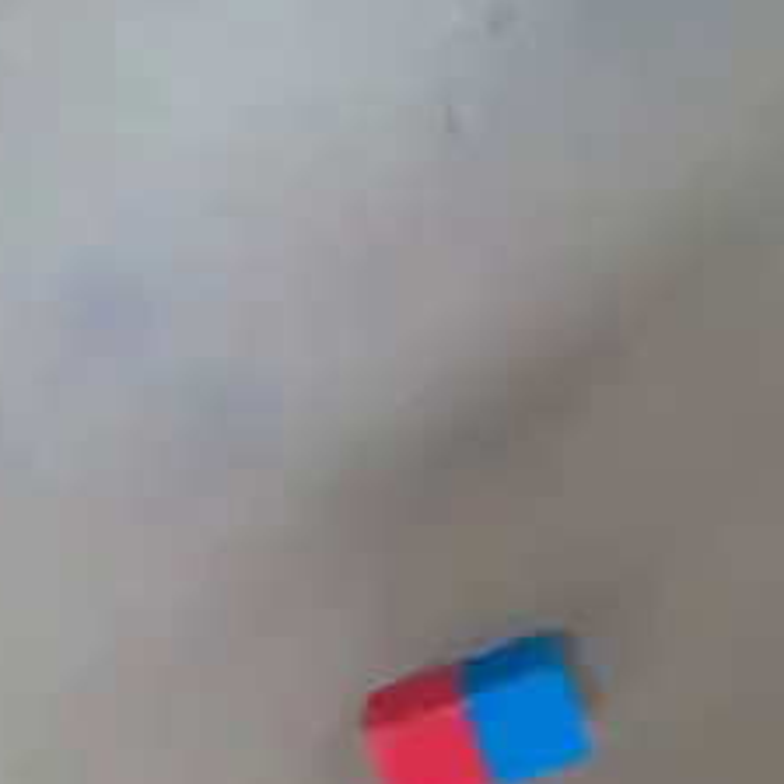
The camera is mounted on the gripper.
**Question:** is the blue magnetic block at (x=526, y=705) less than 89 millimetres across
Answer yes or no.
**Answer:** yes

**Question:** How do I get the red magnetic block at (x=425, y=743) to the location of the blue magnetic block at (x=526, y=705)? Answer in camera directions: left/right, up/down, forward/back. Roughly is fine.
**Answer:** right: 34 millimetres, up: 13 millimetres and back: 3 millimetres

